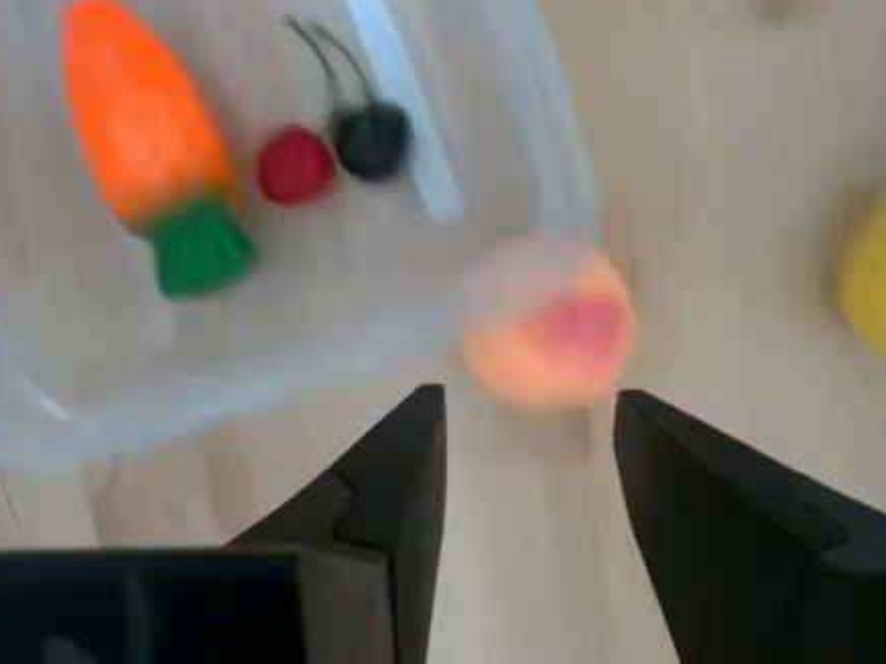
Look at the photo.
> With y measured upward from the image's bottom edge, is the y of the red cherry seen at (293, 165) less than the y of the tupperware?
No
> Holding the tupperware still, which way must the gripper be shifted, left or right as the camera sees it, to end up at the tupperware?
Left
> Imagine arms parked at each side of the frame. Which arm, right or left, would need to stretch more to reach the tupperware?
Right
> On a round trip from its current spot to the orange carrot and back, does the gripper's return leg head left in the camera view?
No
> If the image is given a quarter turn counterclockwise, would the orange carrot end up below or above the red cherry seen at (293, 165)?
Below
> Which half of the frame is the better place to drop a tool that must not touch the red cherry seen at (293, 165), right or left?
Right
